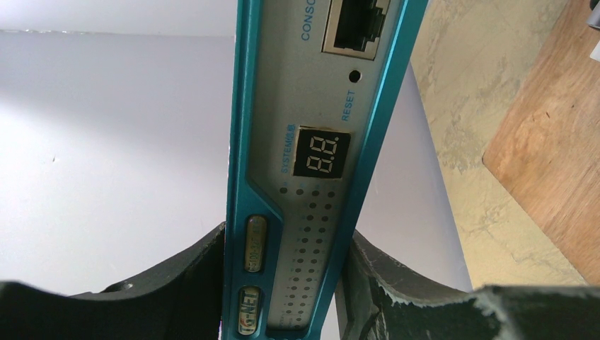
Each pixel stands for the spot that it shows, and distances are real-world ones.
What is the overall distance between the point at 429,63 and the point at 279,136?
1.957ft

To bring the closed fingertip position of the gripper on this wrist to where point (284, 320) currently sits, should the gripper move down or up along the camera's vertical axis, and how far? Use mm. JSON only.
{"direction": "down", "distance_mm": 35}

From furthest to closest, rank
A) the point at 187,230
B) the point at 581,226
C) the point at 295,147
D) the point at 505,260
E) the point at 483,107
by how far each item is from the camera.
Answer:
1. the point at 187,230
2. the point at 483,107
3. the point at 505,260
4. the point at 581,226
5. the point at 295,147

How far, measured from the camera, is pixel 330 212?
0.095 metres

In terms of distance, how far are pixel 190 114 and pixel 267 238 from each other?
52.9 centimetres

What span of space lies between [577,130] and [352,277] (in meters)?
0.335

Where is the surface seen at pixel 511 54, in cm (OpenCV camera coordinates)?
(26.7, -15.2, 38.7)

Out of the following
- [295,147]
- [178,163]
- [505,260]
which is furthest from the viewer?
[178,163]

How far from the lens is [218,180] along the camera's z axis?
0.526m

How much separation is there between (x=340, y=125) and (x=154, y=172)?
0.510 metres

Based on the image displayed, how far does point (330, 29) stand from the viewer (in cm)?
6.8

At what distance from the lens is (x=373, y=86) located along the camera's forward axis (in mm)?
76

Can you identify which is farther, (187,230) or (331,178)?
(187,230)

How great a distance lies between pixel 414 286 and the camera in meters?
0.072

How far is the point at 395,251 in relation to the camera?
20.22 inches

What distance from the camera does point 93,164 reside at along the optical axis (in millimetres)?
506

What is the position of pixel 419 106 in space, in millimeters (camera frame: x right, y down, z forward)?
(240, -138, 634)

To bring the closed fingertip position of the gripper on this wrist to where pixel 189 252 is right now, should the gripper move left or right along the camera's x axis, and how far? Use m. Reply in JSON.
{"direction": "left", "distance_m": 0.030}

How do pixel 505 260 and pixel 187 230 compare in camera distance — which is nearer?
pixel 505 260

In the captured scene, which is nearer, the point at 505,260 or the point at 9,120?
the point at 505,260

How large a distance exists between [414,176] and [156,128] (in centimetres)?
48.6

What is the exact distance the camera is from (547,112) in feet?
1.079

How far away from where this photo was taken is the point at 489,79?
426mm

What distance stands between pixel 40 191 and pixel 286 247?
1.838 feet

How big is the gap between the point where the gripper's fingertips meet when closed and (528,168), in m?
0.343

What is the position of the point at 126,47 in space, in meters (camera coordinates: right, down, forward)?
(-0.359, -0.252, 0.605)

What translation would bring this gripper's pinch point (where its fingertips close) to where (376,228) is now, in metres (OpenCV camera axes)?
(0.133, 0.073, 0.379)
